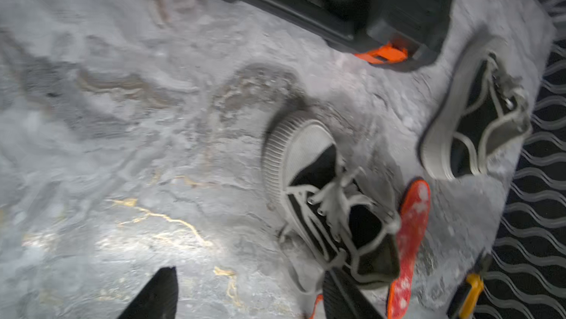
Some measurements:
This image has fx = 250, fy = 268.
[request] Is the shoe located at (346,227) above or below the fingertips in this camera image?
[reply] Above.
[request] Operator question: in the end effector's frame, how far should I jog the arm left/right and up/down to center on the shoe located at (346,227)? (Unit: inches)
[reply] 3.8 inches to the right, then 3.9 inches down.
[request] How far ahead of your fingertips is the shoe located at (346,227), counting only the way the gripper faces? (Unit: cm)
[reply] 12.8 centimetres.
